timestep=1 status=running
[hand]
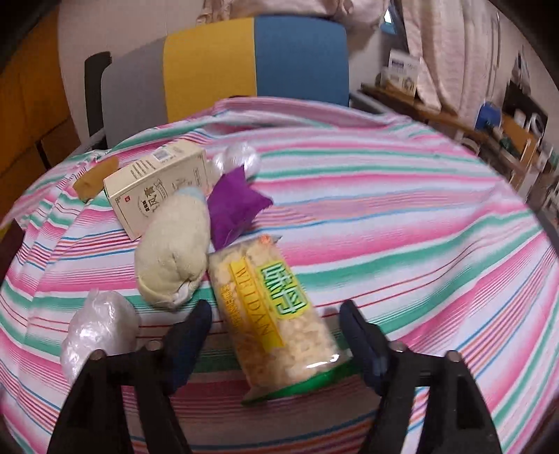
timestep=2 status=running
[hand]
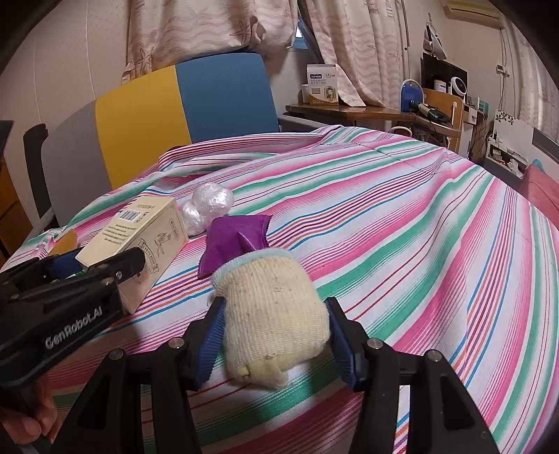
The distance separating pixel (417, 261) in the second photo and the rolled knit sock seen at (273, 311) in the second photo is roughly 5 inches.
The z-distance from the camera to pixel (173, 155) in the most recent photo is 12 inches.
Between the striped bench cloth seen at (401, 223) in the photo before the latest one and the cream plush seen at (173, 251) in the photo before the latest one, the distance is 7 inches.
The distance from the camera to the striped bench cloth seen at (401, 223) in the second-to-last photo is 7 inches.
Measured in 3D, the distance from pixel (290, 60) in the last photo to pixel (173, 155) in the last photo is 44 inches.
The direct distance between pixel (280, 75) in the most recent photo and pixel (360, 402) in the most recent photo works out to 53 inches.
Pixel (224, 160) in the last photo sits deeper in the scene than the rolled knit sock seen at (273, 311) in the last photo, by 10 inches.
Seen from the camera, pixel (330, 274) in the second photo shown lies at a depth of 6 inches.
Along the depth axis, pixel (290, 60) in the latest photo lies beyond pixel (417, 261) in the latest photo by 29 inches.
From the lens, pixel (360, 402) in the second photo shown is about 3 inches away.
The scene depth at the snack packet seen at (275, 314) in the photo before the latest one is 4 inches.
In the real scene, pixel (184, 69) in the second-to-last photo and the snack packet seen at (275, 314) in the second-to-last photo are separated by 37 inches, point to point.
